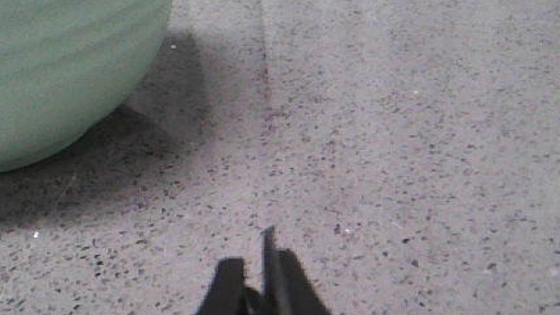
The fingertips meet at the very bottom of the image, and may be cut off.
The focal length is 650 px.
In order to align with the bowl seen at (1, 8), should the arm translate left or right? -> left
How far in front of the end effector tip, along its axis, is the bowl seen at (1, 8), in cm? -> 10cm
